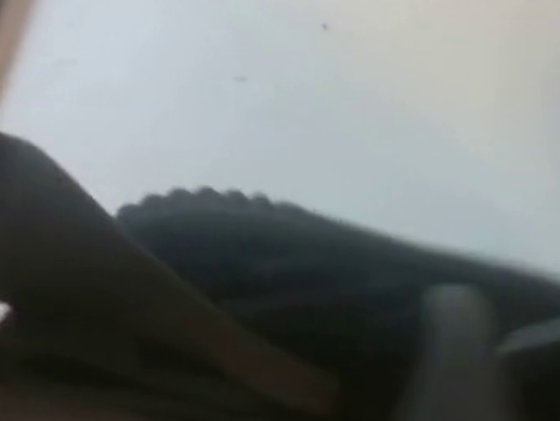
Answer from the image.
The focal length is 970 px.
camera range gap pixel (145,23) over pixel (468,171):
0.08 metres
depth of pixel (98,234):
0.15 metres
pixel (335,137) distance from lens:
0.47 metres
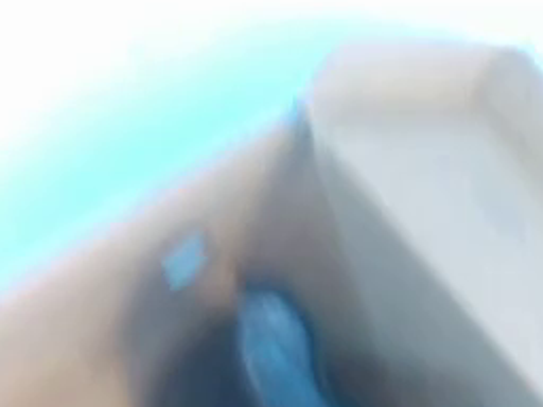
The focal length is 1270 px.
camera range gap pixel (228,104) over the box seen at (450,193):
0.12 metres
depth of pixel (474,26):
0.72 metres
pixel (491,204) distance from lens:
0.55 metres
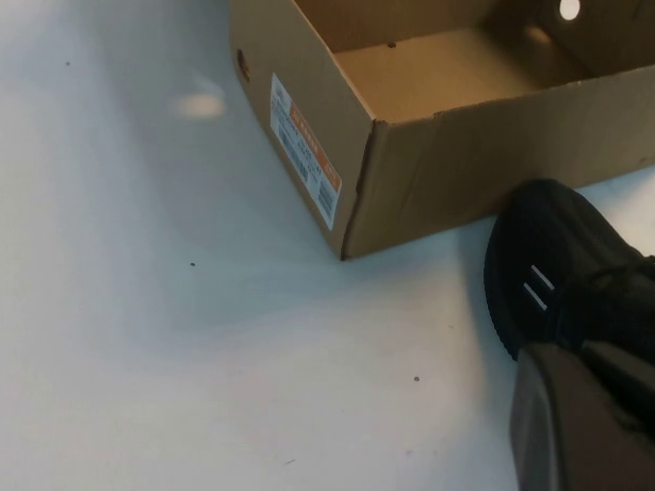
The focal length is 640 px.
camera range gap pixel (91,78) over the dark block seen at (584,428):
0.44 metres
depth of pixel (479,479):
0.36 metres
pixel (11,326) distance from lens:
0.38 metres
